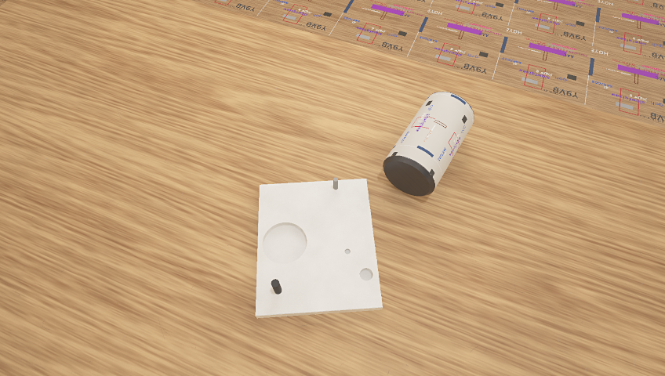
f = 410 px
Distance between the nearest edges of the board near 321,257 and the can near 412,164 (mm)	23
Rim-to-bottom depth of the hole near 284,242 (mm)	7
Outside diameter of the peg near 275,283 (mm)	8
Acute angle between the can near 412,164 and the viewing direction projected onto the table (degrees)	33
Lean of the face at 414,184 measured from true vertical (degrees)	0
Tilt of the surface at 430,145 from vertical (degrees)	76
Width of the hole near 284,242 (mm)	50
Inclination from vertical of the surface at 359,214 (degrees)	90
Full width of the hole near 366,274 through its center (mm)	14
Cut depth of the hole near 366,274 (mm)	6
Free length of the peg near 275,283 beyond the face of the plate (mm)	25
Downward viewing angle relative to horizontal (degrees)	59
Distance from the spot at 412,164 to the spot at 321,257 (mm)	142
